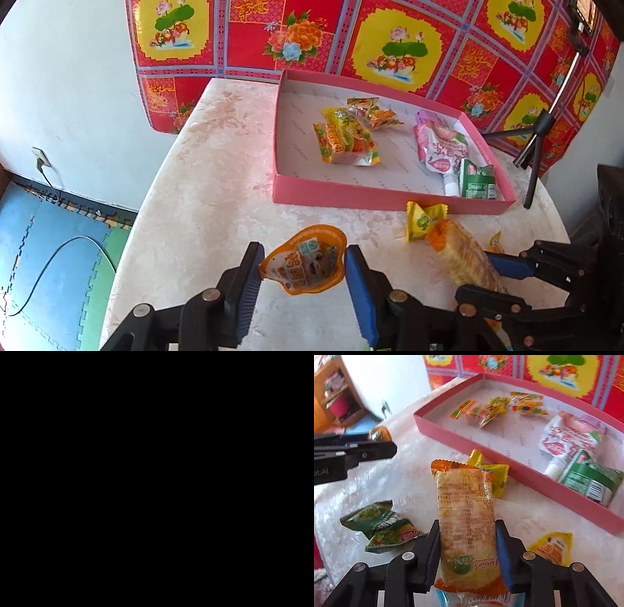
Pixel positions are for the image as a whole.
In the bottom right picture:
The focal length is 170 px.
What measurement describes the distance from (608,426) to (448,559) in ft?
0.896

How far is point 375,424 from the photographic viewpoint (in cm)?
125.2

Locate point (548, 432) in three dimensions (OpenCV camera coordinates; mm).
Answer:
(86, -52, 161)

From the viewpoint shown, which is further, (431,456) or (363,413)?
(363,413)

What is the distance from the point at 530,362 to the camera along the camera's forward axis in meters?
0.207

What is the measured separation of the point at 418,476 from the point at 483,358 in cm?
25.8

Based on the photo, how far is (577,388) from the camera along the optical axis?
183mm

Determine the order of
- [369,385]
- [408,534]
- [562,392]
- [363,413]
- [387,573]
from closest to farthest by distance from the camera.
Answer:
[387,573], [408,534], [562,392], [369,385], [363,413]

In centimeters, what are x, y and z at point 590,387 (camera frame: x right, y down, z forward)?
(17.7, -13.5, 16.6)

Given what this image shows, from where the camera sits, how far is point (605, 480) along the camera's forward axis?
0.357ft

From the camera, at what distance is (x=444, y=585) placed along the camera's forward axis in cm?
8.9

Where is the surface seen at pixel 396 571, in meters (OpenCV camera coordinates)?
(-0.033, 0.041, 0.062)

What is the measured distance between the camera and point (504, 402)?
8.57 inches

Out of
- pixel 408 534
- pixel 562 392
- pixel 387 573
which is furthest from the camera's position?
pixel 562 392

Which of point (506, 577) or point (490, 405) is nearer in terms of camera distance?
point (506, 577)

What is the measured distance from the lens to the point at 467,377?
0.323 m

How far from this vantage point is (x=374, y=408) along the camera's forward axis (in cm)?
110.6

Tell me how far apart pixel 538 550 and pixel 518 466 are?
2.78 inches

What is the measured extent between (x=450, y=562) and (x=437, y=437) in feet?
0.495

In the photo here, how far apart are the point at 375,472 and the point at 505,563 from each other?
0.618 feet

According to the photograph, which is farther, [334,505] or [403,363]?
[403,363]

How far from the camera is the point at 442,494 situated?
0.375 ft

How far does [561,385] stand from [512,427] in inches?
4.68
